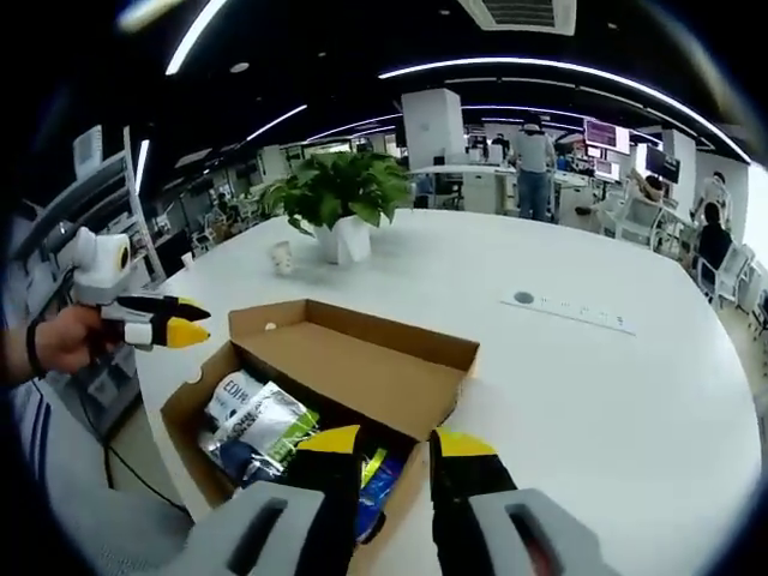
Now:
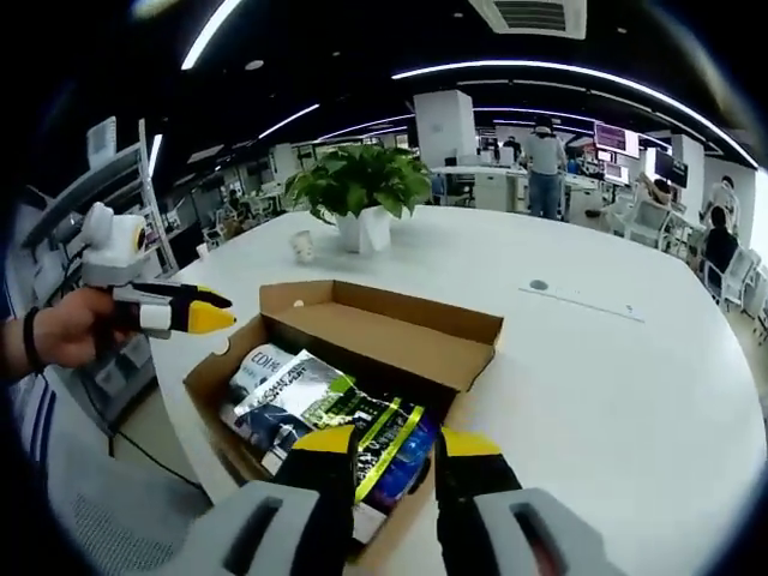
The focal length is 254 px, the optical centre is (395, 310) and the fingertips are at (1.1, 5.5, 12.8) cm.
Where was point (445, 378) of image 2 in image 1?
[407, 423]
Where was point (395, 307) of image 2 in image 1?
[368, 330]
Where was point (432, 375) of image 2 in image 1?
[395, 418]
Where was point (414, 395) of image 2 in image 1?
[378, 435]
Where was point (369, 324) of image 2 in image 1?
[341, 349]
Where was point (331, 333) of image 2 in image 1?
[300, 362]
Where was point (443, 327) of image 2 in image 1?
[417, 352]
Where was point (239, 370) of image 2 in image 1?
[212, 398]
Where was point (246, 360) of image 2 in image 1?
[219, 388]
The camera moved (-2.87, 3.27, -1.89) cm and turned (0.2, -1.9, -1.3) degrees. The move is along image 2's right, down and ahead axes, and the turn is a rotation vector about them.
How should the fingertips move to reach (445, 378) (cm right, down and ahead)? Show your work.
Same point in image 1: (407, 423)
Lens distortion: too large to triangulate
Depth by eye ~ 20.4 cm
Right of the camera ~ 4.2 cm
Down from the camera ~ 5.7 cm
Offset = (right, down, depth) - fingertips = (4.2, 5.7, 20.4) - (1.1, 5.5, 12.8) = (3.1, 0.2, 7.6) cm
Between the fingers? no
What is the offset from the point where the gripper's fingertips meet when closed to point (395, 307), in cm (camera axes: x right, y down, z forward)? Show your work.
Same point in image 1: (368, 330)
Lens distortion: small
Without the rotation = (368, 330) rotated by (-0.2, 1.9, 1.3) degrees = (376, 330)
Parallax in y = 330 - 307 = 23 px
Pixels from centre = 330 - 310 = 20 px
Depth = (focal length * move down - pixels from centre * move ahead) / parallax = (254 * 3.27 - 20 * (-1.89)) / 23 = (830.58 - (-37.8)) / 23 = 868.38 / 23 = 37.8 cm
Right of the camera = (x - centre x) * depth / focal length = (395 - 395) * 37.8 / 254 = 0.0 cm
Down from the camera = (y - centre y) * depth / focal length = (307 - 310) * 37.8 / 254 = -0.4 cm
Offset = (right, down, depth) - fingertips = (0.0, -0.4, 37.8) - (1.1, 5.5, 12.8) = (-1.1, -5.9, 25.0) cm
Between the fingers? no
